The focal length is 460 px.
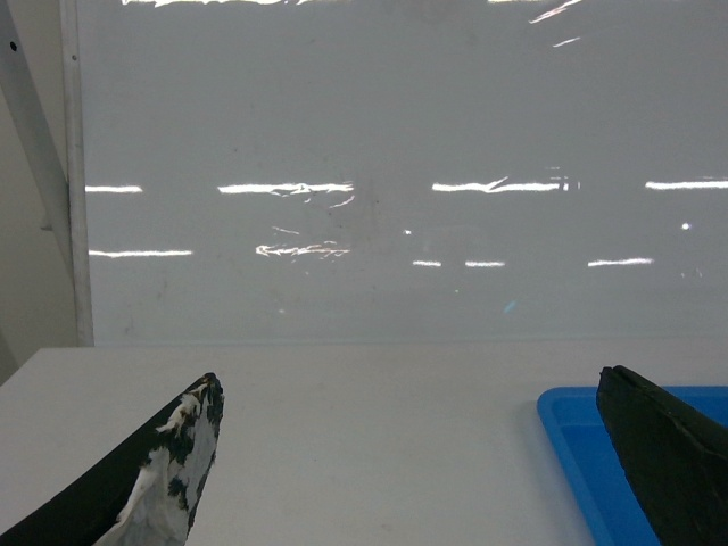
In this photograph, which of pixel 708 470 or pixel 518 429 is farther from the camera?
pixel 518 429

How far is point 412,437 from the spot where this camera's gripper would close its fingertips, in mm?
375

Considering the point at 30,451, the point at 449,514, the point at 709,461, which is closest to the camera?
the point at 709,461

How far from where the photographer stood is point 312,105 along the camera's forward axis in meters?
0.566

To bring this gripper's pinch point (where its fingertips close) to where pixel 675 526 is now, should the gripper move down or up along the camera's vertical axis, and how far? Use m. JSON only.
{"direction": "down", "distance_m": 0.019}

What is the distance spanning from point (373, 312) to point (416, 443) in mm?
205

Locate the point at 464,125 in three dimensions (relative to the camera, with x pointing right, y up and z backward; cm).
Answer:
(11.3, 20.1, -57.1)

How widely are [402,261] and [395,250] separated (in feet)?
0.052

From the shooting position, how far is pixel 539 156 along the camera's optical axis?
0.580m

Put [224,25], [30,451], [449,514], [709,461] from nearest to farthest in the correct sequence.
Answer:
[709,461], [449,514], [30,451], [224,25]

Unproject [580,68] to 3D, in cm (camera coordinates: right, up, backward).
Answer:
(25.7, 27.1, -56.7)

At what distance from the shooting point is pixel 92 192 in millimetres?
573

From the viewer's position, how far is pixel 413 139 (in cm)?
57.3

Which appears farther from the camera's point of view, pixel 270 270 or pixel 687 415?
pixel 270 270

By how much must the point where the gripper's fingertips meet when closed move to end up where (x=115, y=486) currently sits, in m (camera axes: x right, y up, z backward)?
(-0.046, -0.006, 0.033)

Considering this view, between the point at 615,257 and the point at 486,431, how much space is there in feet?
1.028

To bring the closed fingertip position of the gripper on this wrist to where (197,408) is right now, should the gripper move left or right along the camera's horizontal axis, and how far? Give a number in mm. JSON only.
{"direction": "left", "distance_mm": 41}

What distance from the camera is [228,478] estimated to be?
0.411 metres

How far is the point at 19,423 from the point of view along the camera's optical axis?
471 millimetres

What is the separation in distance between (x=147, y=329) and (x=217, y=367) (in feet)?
0.421

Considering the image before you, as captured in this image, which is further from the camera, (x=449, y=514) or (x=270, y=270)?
(x=270, y=270)

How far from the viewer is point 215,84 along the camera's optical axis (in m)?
0.560

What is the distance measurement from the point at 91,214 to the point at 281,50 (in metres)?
0.312

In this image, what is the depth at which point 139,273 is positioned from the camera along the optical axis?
0.590m

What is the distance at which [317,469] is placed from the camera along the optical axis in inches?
16.56

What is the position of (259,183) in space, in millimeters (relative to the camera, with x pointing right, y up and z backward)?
(-143, 130, -579)

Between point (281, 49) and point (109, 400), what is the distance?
1.484ft
